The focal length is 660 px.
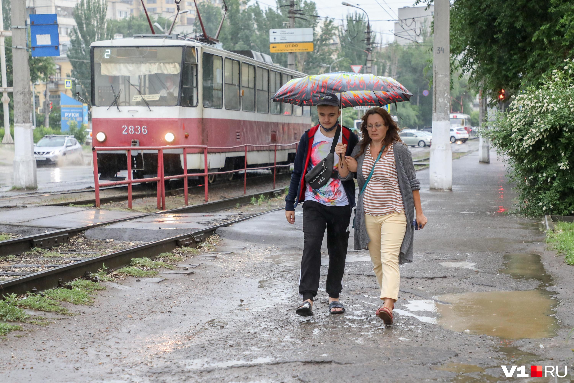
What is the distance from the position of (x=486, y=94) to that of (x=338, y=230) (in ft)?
47.5

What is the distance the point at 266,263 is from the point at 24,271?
8.56ft

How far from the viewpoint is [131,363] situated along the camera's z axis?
4.12m

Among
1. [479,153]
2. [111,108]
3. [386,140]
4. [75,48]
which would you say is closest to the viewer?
[386,140]

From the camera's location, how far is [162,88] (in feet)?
48.4

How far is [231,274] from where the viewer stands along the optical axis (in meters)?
7.09

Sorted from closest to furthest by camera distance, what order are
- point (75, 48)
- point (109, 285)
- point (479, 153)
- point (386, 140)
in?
point (386, 140)
point (109, 285)
point (479, 153)
point (75, 48)

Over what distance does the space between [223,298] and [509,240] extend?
4.46 meters

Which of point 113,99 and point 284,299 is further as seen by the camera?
point 113,99

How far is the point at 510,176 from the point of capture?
11344 mm

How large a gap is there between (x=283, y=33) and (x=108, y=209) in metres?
25.4

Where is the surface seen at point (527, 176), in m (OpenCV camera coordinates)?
(3.88, -0.25, 10.69)

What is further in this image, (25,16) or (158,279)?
(25,16)

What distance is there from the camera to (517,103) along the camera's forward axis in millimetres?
10773

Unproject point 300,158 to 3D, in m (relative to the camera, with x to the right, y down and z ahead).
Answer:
(0.10, -0.26, 5.30)

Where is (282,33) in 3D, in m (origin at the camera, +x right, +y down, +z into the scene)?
(-0.22, -8.23, 34.66)

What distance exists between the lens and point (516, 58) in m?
15.1

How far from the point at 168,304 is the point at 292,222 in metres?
1.34

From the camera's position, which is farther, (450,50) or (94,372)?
(450,50)

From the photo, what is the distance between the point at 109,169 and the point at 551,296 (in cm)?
1162

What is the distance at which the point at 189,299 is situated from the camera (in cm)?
592

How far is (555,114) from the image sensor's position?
9758 millimetres

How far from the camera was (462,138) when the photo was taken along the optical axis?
5991 centimetres
